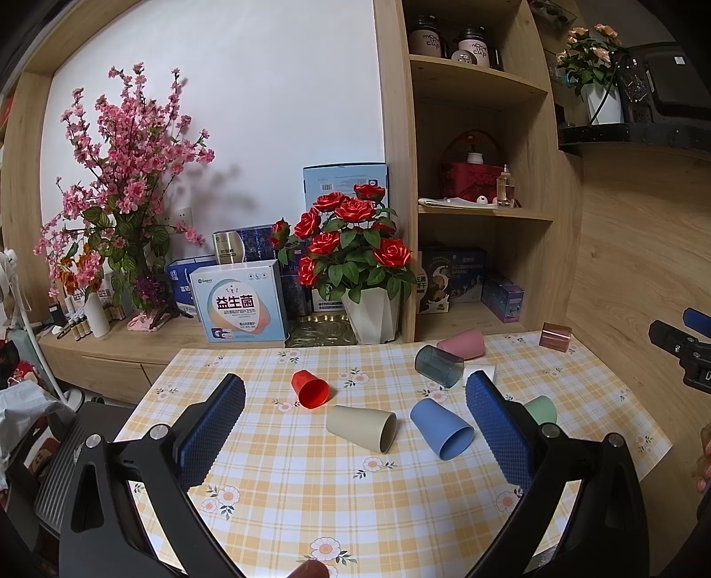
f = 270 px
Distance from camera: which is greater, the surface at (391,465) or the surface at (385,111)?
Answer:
The surface at (385,111)
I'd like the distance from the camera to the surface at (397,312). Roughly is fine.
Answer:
Approx. 73 cm
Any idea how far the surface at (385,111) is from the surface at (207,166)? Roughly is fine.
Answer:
Approx. 69 cm
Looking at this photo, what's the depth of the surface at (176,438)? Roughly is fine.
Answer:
Approx. 6 cm
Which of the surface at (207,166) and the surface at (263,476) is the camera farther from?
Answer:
The surface at (207,166)
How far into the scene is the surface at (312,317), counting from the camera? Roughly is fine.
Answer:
Approx. 93 cm
